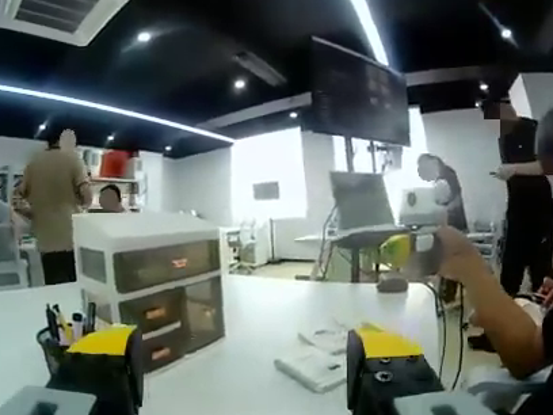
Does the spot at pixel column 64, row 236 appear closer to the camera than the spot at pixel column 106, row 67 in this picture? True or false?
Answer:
True
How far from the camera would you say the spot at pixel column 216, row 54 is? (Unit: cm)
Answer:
310
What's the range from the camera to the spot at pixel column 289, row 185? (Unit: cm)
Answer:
541
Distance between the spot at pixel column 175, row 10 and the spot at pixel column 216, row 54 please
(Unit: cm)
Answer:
100
